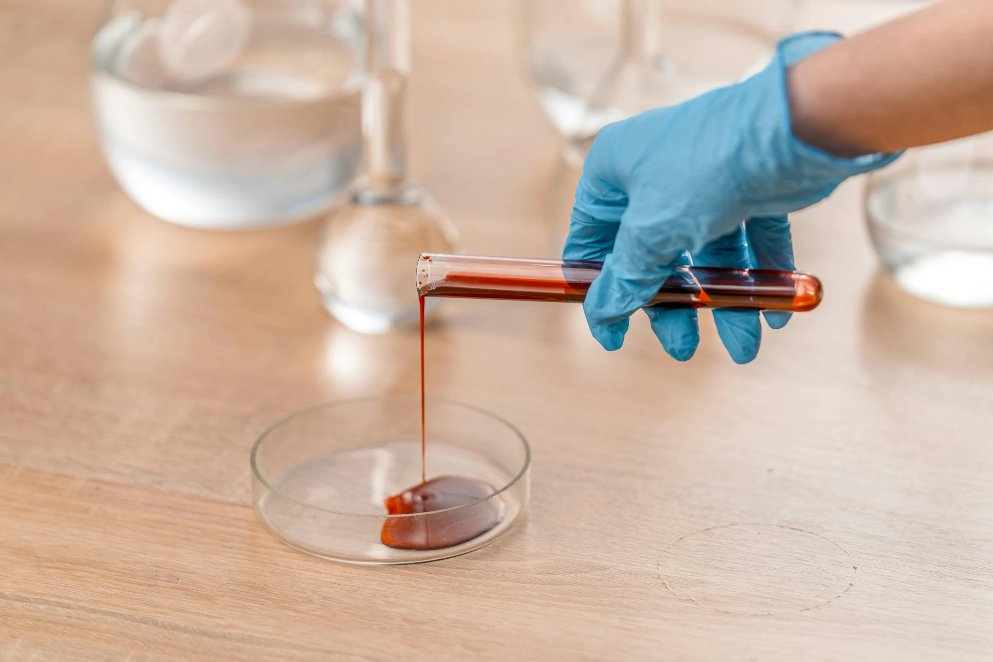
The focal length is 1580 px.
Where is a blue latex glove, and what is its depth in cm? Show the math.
Pixel: (700, 202)
Endpoints: (590, 328), (837, 36)
Size in the image = sqrt((837 - 590)^2 + (328 - 36)^2) = 382 px
Real size: about 13.2 cm
Distance = focal length * real size / size in the image = 1580 * 13.2 / 382 = 54.6 cm
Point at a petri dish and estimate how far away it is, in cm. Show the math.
Pixel: (380, 464)
Endpoints: (253, 482), (527, 470)
Size in the image = sqrt((527 - 253)^2 + (482 - 470)^2) = 274 px
Real size: about 10.9 cm
Distance = focal length * real size / size in the image = 1580 * 10.9 / 274 = 62.9 cm
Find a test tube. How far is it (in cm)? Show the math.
Pixel: (587, 271)
Endpoints: (417, 274), (822, 292)
Size in the image = sqrt((822 - 417)^2 + (292 - 274)^2) = 405 px
Real size: about 14.5 cm
Distance = focal length * real size / size in the image = 1580 * 14.5 / 405 = 56.6 cm
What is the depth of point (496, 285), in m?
0.568
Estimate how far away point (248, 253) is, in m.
0.791
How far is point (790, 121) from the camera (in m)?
0.523
